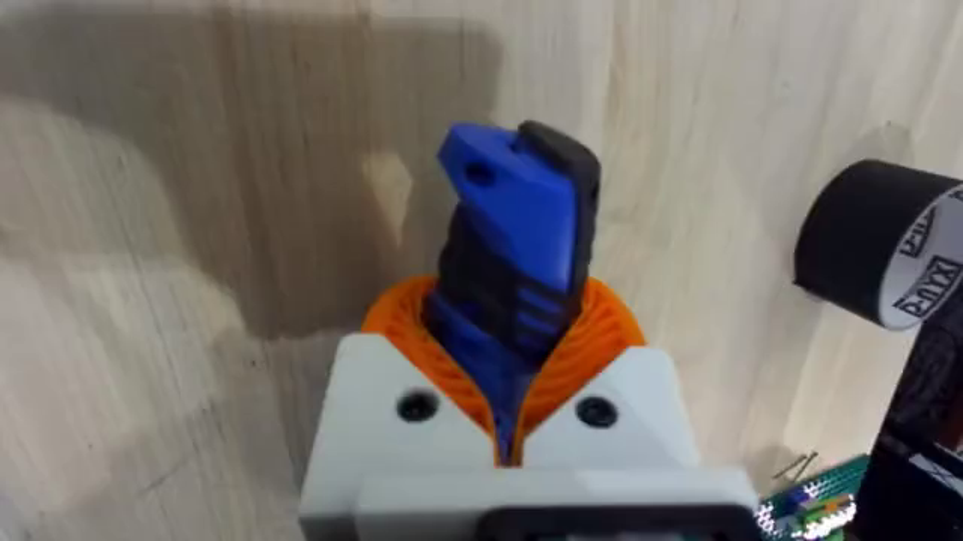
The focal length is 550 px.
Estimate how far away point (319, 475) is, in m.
0.12
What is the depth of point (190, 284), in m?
0.17
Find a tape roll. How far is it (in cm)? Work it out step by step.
Pixel: (880, 235)
Edge pixels: (865, 316), (902, 167)
Apparent span = sqrt((902 - 865)^2 + (316 - 167)^2) = 154 px
Real span: about 8.2 cm
Depth = focal length * real span / apparent span = 550 * 8.2 / 154 = 29.3 cm
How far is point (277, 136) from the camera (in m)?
0.17
